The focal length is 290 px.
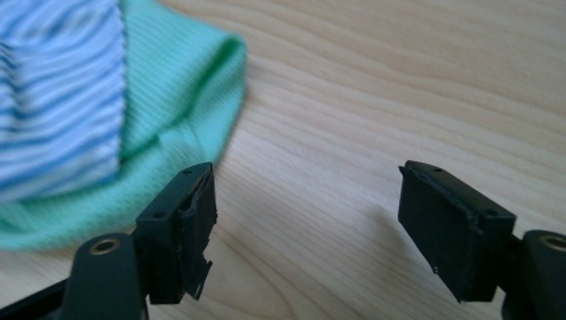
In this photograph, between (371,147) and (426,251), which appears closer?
(426,251)

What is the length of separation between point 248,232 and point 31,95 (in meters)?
0.114

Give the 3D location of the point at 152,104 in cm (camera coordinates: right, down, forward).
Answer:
(-5.6, -2.4, 12.4)

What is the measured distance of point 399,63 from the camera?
0.148m

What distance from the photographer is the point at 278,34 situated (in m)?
0.163

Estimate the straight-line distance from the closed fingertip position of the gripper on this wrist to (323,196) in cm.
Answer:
1.2

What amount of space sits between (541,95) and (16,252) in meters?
0.235

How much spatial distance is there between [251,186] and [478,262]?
81 mm

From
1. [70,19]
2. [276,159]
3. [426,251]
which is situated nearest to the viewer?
[426,251]

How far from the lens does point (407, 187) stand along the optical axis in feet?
0.291

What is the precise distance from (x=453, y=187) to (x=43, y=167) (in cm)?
13.8

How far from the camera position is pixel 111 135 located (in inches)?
4.52

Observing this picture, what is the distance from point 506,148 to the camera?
0.402 feet

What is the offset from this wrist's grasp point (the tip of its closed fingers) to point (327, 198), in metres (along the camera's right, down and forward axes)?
(0.009, 0.009, 0.004)

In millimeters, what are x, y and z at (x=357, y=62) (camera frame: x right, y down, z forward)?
(39, -51, 150)

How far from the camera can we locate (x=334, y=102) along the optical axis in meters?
0.139

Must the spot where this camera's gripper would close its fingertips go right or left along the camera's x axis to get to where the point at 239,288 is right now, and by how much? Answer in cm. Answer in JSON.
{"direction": "left", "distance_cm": 2.4}

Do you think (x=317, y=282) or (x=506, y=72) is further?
(x=506, y=72)

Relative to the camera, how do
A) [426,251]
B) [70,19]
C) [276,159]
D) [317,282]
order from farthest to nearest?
[70,19] > [276,159] > [317,282] > [426,251]

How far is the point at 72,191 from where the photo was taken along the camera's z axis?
0.111m

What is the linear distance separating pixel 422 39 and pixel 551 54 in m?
0.062

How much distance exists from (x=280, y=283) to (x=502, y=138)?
11.2 cm

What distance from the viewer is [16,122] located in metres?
0.118

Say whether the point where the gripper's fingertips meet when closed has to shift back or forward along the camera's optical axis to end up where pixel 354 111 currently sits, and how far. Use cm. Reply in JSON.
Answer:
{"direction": "forward", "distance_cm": 2.3}

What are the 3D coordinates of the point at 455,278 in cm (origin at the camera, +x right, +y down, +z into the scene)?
(4.2, 2.9, 6.9)

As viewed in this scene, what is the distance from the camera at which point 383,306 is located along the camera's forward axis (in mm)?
98
